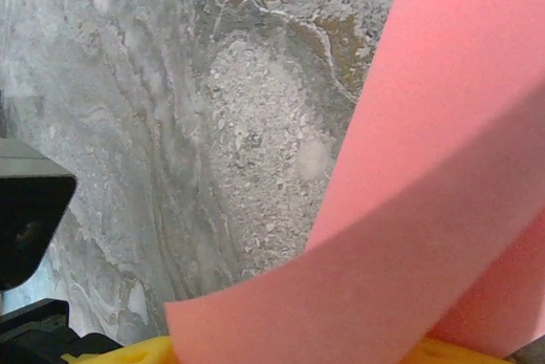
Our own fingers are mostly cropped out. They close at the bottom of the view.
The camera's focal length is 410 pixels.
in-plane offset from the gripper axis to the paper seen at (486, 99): Right: 4 centimetres, up: 6 centimetres.
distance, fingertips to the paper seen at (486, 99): 7 centimetres.
